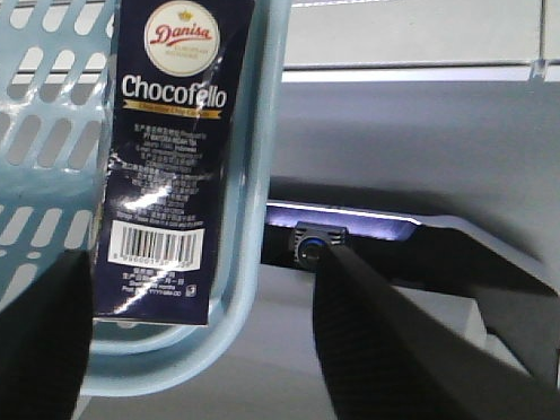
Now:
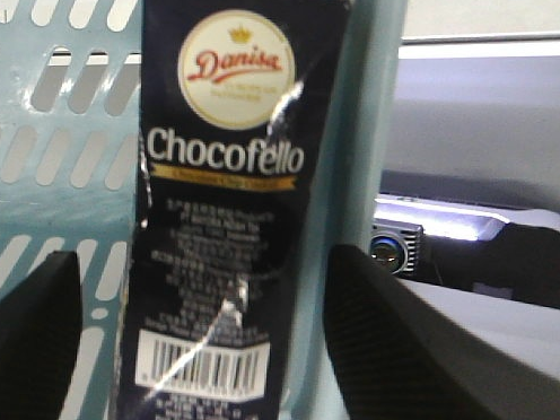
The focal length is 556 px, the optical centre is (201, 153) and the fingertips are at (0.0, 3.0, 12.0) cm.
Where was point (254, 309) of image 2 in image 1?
[193, 201]
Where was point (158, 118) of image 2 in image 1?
[130, 69]
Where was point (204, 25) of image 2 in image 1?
[162, 9]
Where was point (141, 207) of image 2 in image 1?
[117, 131]
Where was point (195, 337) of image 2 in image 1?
[152, 222]
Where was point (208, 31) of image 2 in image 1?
[164, 12]
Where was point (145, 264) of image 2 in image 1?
[117, 172]
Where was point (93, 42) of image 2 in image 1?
[62, 43]
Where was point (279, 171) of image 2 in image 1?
[209, 105]
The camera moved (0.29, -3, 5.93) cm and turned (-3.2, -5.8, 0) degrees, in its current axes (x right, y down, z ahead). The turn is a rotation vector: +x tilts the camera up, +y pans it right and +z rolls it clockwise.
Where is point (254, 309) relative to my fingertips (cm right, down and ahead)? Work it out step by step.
In image 1: (193, 201)
Lens distortion: small
Without the rotation = (193, 201) rotated by (3.2, 5.8, 0) degrees = (249, 170)
Parallax in y = 170 - 309 = -139 px
Pixels from centre = 170 - 153 = 17 px
Depth = (focal length × move down - pixels from centre × move ahead) / parallax = (556 × (-3) - 17 × 5.93) / (-139) = (-1668 - 100.81) / (-139) = -1768.81 / (-139) = 12.7 cm
Right of the camera = (x - centre x) × depth / focal length = (254 - 201) × 12.7 / 556 = 1.2 cm
Down from the camera = (y - centre y) × depth / focal length = (309 - 153) × 12.7 / 556 = 3.6 cm
From the fingertips = (right, down, depth) - fingertips = (1.2, 3.6, 12.7) - (0.0, 3.0, 12.0) = (1.2, 0.6, 0.7) cm
Between the fingers? yes
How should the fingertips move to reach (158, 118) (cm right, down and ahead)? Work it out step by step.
In image 1: (130, 69)
Lens distortion: small
Without the rotation = (130, 69) rotated by (3.2, 5.8, 0) degrees = (186, 38)
Parallax in y = 38 - 118 = -80 px
Pixels from centre = 38 - 153 = -115 px
Depth = (focal length × move down - pixels from centre × move ahead) / parallax = (556 × (-3) - (-115) × 5.93) / (-80) = (-1668 - (-681.95)) / (-80) = -986.05 / (-80) = 12.3 cm
Right of the camera = (x - centre x) × depth / focal length = (158 - 201) × 12.3 / 556 = -1.0 cm
Down from the camera = (y - centre y) × depth / focal length = (118 - 153) × 12.3 / 556 = -0.8 cm
From the fingertips = (right, down, depth) - fingertips = (-1.0, -0.8, 12.3) - (0.0, 3.0, 12.0) = (-1.0, -3.8, 0.3) cm
Between the fingers? no
